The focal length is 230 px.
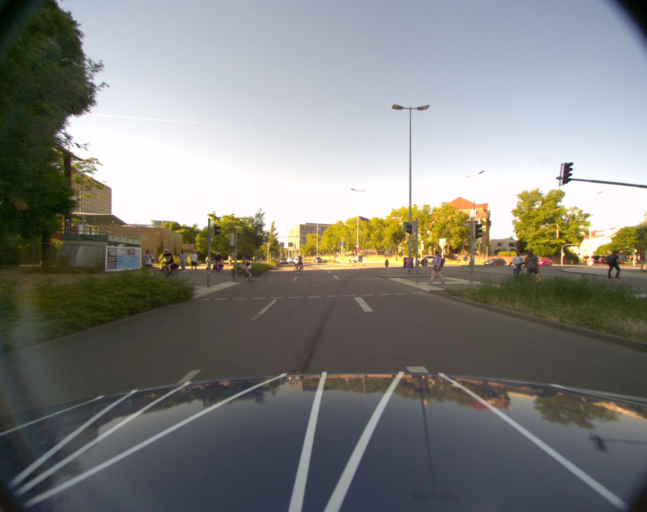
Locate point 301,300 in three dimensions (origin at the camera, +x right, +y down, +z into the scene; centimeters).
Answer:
(-89, 162, 883)

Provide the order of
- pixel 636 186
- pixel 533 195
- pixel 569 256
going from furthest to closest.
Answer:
pixel 533 195
pixel 569 256
pixel 636 186

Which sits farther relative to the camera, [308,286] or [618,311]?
[308,286]

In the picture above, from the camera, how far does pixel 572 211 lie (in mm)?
60667

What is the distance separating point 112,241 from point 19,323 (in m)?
16.6

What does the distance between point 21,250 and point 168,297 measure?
82.4 ft

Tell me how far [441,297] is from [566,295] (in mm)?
3410

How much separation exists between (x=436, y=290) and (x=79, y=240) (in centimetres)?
2300

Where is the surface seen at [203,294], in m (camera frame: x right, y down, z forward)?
(-5.43, 1.61, 10.14)

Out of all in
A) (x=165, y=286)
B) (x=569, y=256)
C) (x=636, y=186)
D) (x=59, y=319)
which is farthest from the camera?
(x=569, y=256)

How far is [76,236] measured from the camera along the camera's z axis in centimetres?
1572

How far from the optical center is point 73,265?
15.3 meters

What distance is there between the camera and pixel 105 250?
1619cm

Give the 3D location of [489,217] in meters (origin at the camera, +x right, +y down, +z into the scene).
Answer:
(55.27, -13.73, 76.39)

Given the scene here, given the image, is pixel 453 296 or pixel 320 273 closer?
pixel 453 296

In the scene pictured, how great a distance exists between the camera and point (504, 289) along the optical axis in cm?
739

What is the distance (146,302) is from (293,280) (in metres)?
10.3

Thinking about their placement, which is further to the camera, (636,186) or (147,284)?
(636,186)

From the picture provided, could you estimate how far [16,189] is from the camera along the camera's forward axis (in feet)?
11.4

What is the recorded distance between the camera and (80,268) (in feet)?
51.9

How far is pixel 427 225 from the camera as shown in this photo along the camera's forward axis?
6976 cm

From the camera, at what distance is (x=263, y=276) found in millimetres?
19220

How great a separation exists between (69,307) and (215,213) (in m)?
55.7
